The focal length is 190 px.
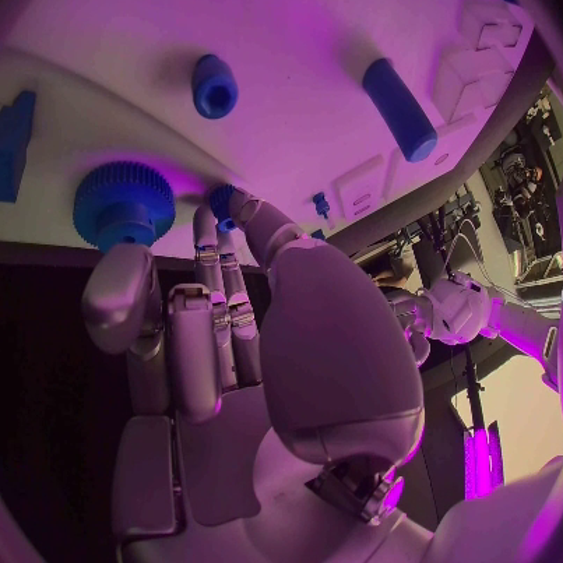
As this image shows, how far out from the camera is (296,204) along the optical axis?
17.9 centimetres

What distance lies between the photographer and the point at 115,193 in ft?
0.21

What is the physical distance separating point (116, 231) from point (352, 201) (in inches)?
8.61

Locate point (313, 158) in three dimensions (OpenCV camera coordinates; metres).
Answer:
(0.023, -0.067, 0.118)

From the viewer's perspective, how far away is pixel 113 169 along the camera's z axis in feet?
0.20

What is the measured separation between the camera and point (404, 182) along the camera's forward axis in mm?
207

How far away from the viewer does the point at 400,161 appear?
0.15 metres

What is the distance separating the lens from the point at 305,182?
0.15 m

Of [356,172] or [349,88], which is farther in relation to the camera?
[356,172]

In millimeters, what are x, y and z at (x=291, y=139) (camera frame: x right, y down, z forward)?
(6, -61, 90)

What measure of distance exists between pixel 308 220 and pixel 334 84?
0.16m

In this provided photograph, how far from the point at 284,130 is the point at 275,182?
0.05 m

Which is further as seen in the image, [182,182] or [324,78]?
[182,182]

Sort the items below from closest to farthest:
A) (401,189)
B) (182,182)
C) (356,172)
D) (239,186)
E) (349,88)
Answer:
(349,88) → (182,182) → (239,186) → (356,172) → (401,189)

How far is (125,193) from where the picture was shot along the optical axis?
0.07m

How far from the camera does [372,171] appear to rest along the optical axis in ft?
0.50

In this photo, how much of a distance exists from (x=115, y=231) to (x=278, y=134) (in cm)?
9.3
